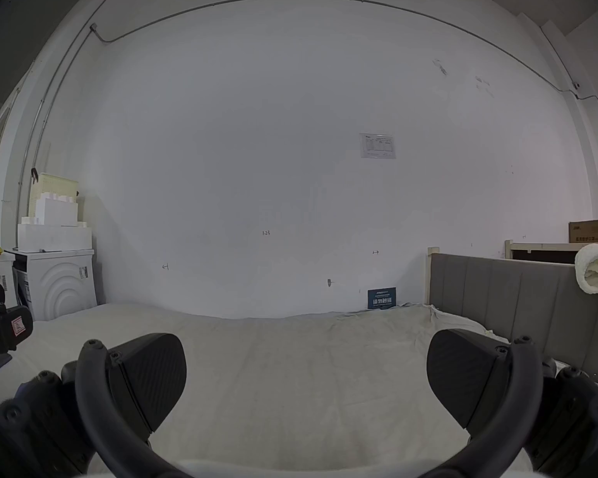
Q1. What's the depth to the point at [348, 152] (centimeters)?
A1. The depth is 119.6 centimeters.

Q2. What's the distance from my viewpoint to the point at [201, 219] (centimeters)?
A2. 119.3 centimeters from the camera.

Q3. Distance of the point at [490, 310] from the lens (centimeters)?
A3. Maybe 60.0 centimeters.

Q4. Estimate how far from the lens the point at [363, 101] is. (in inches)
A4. 46.8 inches or so.

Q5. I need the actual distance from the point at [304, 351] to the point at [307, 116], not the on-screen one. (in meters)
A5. About 1.231 meters, straight-line.

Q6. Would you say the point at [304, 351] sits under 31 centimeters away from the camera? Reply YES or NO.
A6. NO

